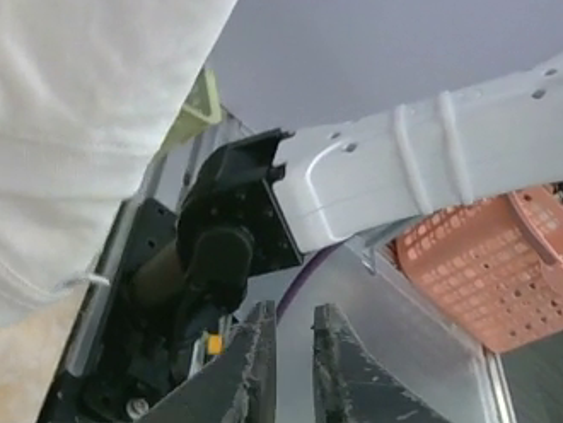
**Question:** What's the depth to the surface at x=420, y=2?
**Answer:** 650 mm

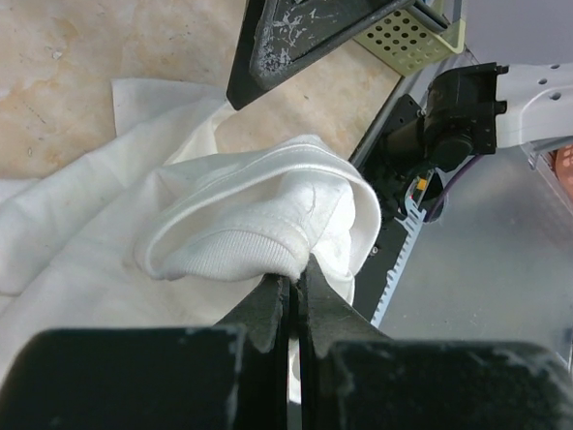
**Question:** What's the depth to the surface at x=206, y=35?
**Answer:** 385 mm

